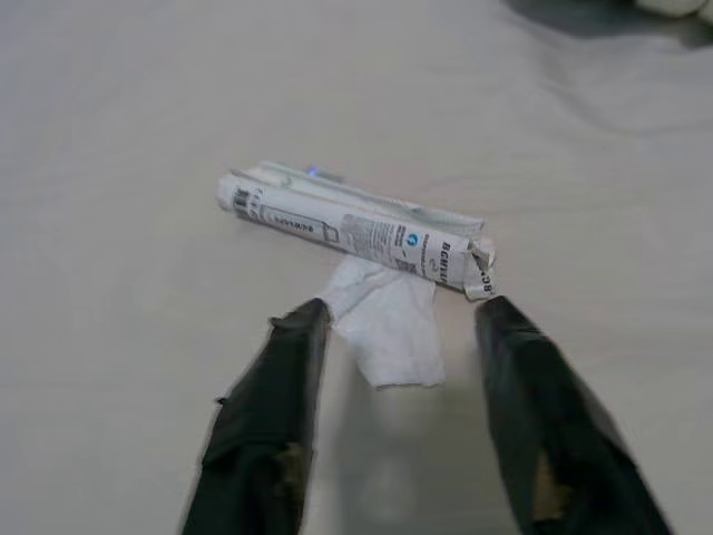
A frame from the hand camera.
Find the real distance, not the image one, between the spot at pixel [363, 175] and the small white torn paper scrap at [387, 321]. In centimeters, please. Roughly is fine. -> Estimated: 8 cm.
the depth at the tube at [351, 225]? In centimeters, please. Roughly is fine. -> Depth: 19 cm.
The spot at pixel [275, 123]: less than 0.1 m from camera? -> No.
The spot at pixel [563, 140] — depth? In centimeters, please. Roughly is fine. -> Maybe 20 cm.
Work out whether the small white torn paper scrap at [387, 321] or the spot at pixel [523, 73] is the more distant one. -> The spot at pixel [523, 73] sits farther back.
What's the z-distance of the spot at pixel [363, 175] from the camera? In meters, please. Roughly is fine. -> Maybe 0.22 m.
